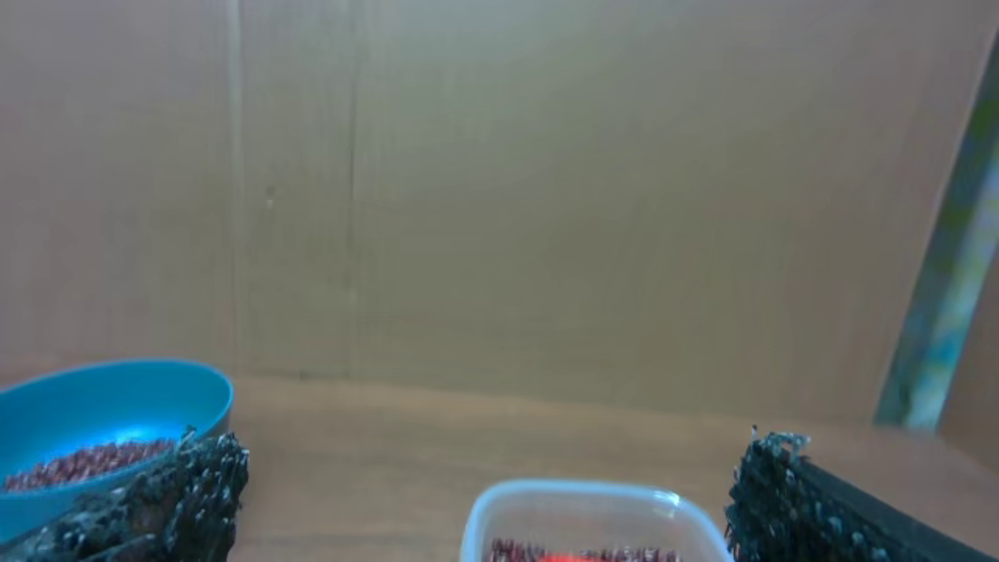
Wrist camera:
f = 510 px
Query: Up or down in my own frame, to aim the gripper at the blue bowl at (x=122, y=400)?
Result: down
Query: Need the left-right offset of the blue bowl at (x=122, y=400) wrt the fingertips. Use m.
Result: 0.306 to the left
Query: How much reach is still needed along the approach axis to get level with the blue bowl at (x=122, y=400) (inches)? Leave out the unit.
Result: 10.1
